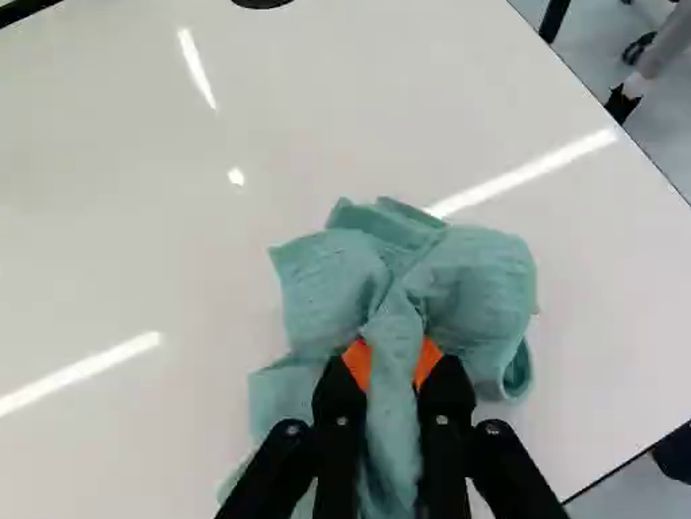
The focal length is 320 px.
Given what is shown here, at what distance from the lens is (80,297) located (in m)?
0.25

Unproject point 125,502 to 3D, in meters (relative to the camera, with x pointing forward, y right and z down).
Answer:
(0.189, -0.127, 0.141)

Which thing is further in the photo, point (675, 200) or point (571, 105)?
point (571, 105)

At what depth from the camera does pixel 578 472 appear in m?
0.16

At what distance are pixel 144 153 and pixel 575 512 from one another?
1134 millimetres

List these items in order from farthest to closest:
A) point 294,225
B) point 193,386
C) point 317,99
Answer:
point 317,99
point 294,225
point 193,386

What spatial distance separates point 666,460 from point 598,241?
0.84 m

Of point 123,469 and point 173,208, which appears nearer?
point 123,469

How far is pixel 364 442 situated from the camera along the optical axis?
111 millimetres

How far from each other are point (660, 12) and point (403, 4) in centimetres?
193.3

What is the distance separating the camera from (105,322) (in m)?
0.24

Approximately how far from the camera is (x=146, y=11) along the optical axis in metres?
0.36

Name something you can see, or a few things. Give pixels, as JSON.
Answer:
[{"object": "towel", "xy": [477, 287]}]

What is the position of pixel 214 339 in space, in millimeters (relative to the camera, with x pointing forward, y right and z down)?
(222, -86, 53)

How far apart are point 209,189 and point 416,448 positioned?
0.24 meters

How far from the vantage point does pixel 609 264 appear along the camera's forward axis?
202mm

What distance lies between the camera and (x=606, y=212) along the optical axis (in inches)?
8.54

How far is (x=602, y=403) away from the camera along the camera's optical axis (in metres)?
0.17
